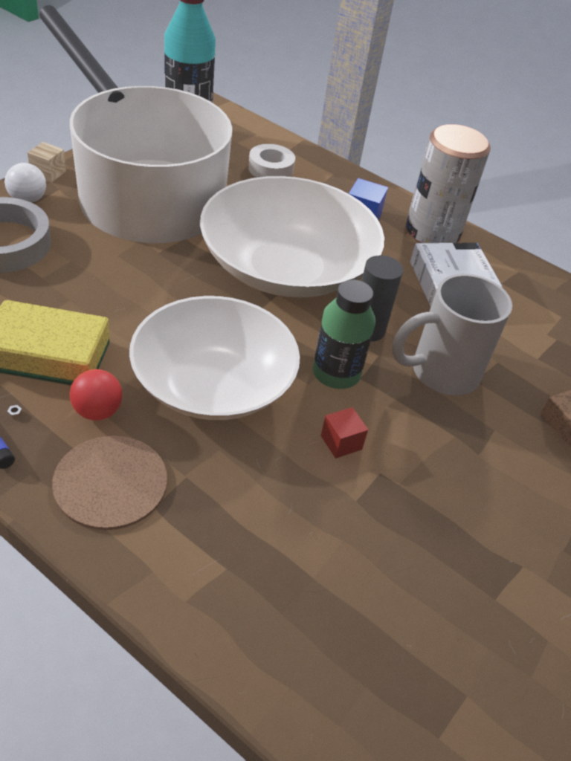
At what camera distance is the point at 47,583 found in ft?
5.019

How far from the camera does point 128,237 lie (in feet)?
2.714

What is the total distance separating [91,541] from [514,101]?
10.564 feet

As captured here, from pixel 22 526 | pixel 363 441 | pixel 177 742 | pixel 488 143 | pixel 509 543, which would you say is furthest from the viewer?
pixel 177 742

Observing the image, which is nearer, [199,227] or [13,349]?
[13,349]

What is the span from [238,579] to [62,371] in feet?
0.794

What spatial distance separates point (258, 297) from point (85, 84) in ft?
8.280

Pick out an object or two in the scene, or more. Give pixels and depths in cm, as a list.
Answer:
- nut (13, 409): 64.9 cm
- can (447, 184): 82.3 cm

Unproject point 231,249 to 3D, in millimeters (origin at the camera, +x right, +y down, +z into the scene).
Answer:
(-58, -140, 822)

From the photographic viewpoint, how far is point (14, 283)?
76.1cm

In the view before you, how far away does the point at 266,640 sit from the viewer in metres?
0.536

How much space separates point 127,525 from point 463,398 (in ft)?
1.089

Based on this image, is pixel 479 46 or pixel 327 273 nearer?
pixel 327 273

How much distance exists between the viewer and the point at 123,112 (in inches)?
34.78

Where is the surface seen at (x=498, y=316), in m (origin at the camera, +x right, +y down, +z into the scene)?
(0.195, -0.058, 0.704)

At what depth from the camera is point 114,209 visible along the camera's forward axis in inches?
31.71

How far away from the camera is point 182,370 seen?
0.700m

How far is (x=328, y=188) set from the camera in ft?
2.811
